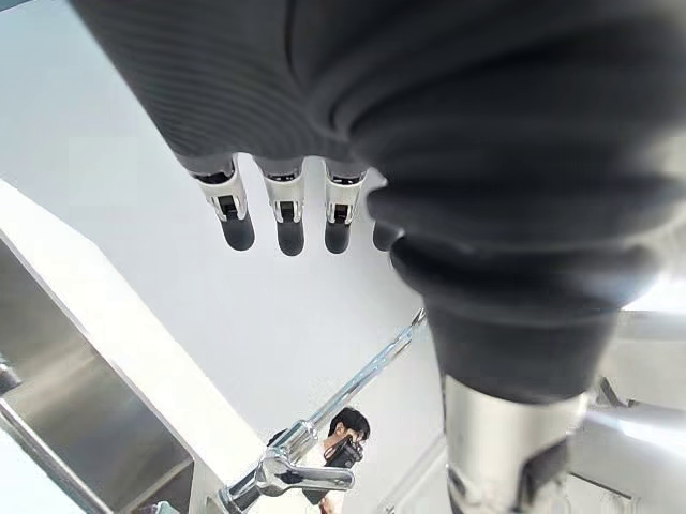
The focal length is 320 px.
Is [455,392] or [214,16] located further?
[455,392]

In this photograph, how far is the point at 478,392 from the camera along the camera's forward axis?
0.070 meters

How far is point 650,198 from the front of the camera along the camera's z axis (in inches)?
1.98

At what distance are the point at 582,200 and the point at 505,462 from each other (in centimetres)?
6.5

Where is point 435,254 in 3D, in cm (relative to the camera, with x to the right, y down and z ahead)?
(1.6, -0.2, 6.0)

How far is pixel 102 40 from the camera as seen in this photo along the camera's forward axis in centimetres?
6.2

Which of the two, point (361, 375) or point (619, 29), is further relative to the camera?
point (361, 375)

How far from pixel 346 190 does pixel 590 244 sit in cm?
13.1

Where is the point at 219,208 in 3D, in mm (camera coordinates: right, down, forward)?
(-65, -28, 158)

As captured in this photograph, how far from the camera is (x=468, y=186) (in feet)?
0.172

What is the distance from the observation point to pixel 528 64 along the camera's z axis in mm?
43

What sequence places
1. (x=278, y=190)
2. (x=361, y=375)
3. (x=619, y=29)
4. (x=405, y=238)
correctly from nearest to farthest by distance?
(x=619, y=29) → (x=405, y=238) → (x=278, y=190) → (x=361, y=375)

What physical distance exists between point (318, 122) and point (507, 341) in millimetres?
56

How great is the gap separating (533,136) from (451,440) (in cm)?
7.0

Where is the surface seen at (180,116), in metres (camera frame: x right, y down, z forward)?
(-0.039, -0.034, 0.074)

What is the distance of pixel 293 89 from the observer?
0.061 m

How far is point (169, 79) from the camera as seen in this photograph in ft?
0.210

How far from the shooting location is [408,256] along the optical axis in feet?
0.209

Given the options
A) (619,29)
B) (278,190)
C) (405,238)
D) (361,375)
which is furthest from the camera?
(361,375)

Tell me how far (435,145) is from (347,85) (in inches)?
0.68

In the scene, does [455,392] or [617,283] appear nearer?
[617,283]

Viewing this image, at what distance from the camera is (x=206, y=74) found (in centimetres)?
6.1

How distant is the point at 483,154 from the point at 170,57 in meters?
0.057
